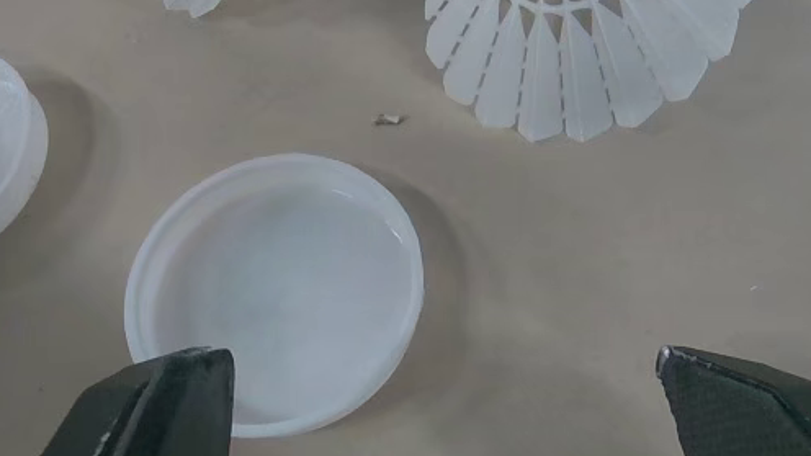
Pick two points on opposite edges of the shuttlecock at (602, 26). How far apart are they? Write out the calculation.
Real size ≈ 7.2 cm
Opposite edges: (430, 26), (736, 26)
Apparent size = 736 - 430 = 306 px
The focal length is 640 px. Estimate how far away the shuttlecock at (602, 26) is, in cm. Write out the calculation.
Distance = focal length * real size / apparent size = 640 * 7.2 / 306 = 15.1 cm
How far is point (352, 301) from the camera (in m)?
0.136
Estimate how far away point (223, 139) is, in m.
0.169
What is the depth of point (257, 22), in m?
0.182
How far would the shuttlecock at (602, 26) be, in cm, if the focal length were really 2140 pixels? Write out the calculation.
Distance = focal length * real size / apparent size = 2140 * 7.2 / 306 = 50.4 cm
